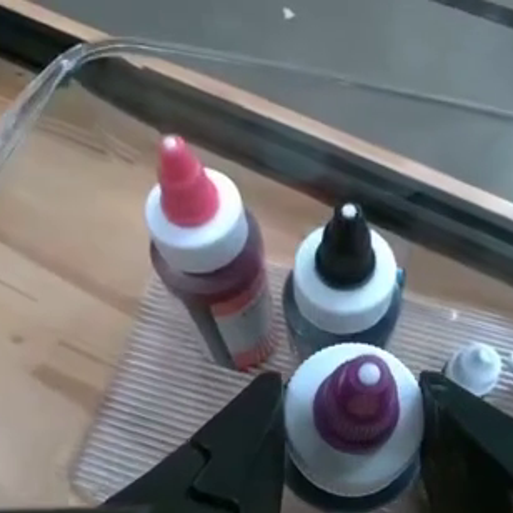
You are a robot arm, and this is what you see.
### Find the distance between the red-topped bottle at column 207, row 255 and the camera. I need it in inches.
5.9 inches

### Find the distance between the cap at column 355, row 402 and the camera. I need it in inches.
3.4 inches

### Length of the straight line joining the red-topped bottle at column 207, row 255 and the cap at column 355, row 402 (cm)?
7.7 centimeters

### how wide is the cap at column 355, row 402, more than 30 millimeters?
Nope

